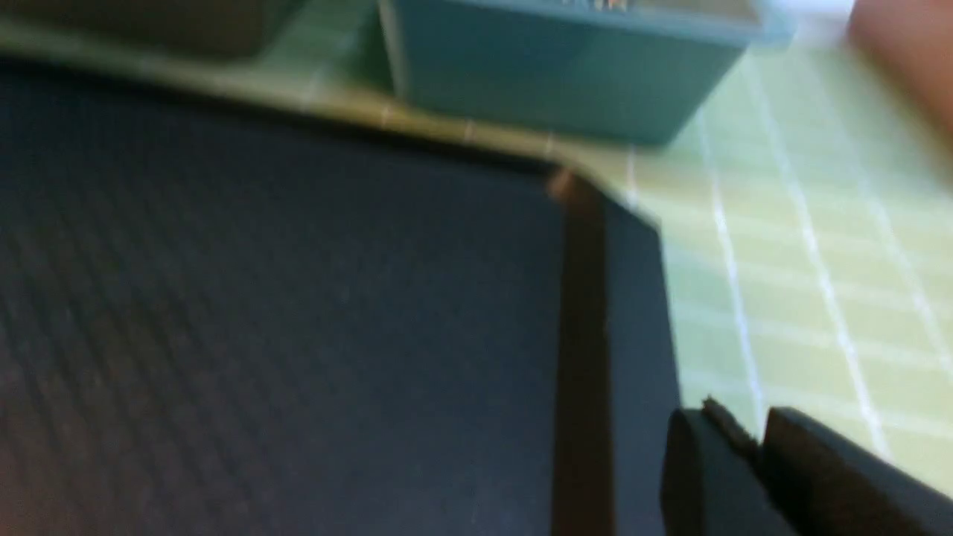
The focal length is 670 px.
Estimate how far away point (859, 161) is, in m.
0.452
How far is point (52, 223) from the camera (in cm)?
29.7
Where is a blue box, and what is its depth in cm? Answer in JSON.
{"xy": [566, 83], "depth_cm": 36.5}
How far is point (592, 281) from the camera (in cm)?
29.6
